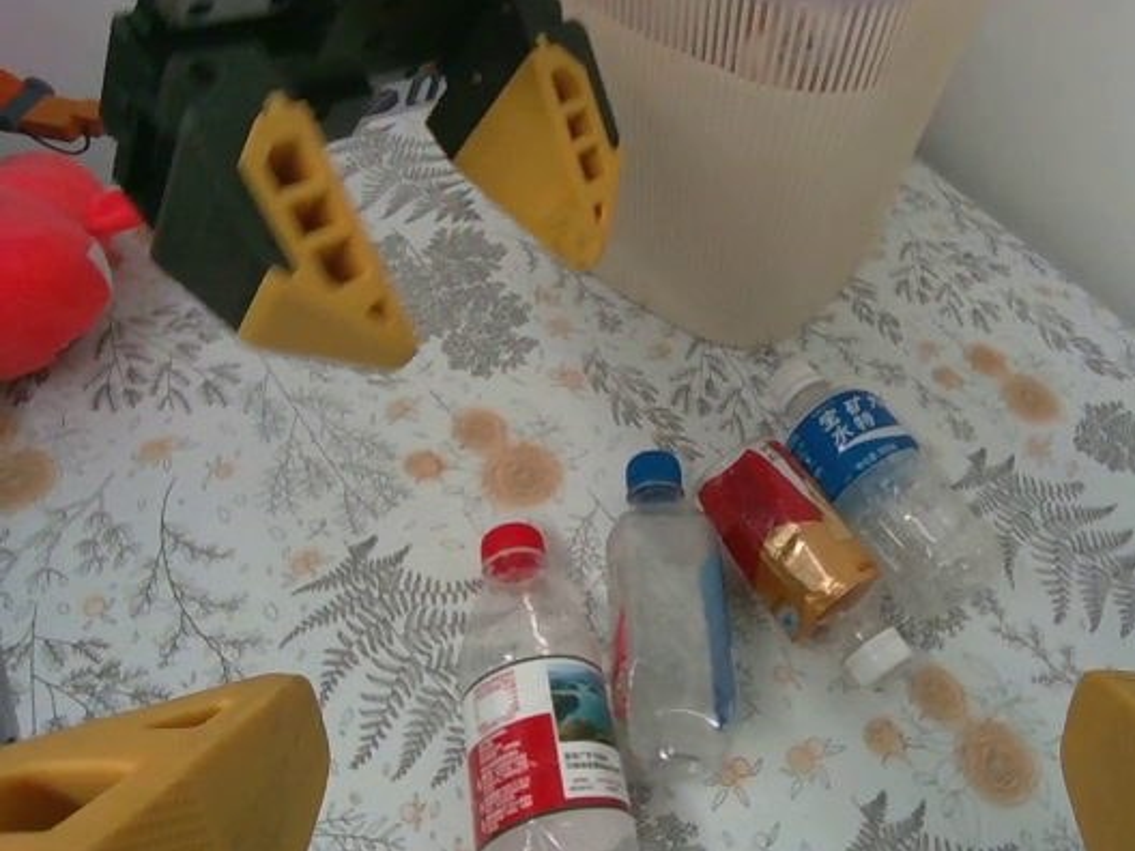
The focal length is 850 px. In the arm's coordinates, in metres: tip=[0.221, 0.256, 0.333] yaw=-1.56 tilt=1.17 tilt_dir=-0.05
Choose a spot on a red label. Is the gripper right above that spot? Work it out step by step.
Red label: at (538, 742)
Where the gripper would land: below the image
Offset right in the image: about -0.030 m
Offset up in the image: about 0.080 m
Image right, in the arm's axes = (cos(yaw), sin(yaw)) = (cos(-1.56), sin(-1.56)) = (0.011, -1.000)
Image up, in the arm's axes = (-sin(yaw), cos(yaw)) = (1.000, 0.011)
Move = offset right * image right + offset up * image up = -0.030 * (0.011, -1.000) + 0.080 * (1.000, 0.011) = (0.080, 0.031) m
New position = tip + move = (0.221, 0.256) + (0.080, 0.031) = (0.301, 0.287) m
Distance to move = sqrt(0.080^2 + 0.031^2) = 0.086 m
Lined up (within 0.02 m)? 0.086 >= 0.02, so no
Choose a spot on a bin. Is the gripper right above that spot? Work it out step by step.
Bin: at (753, 127)
Where the gripper would land: below the image
Offset right in the image: about 0.051 m
Offset up in the image: about 0.353 m
Image right, in the arm's axes = (cos(yaw), sin(yaw)) = (cos(-1.56), sin(-1.56)) = (0.011, -1.000)
Image up, in the arm's axes = (-sin(yaw), cos(yaw)) = (1.000, 0.011)
Move = offset right * image right + offset up * image up = 0.051 * (0.011, -1.000) + 0.353 * (1.000, 0.011) = (0.354, -0.047) m
New position = tip + move = (0.221, 0.256) + (0.354, -0.047) = (0.575, 0.209) m
Distance to move = sqrt(0.354^2 + (-0.047)^2) = 0.357 m
Lined up (within 0.02 m)? 0.357 >= 0.02, so no
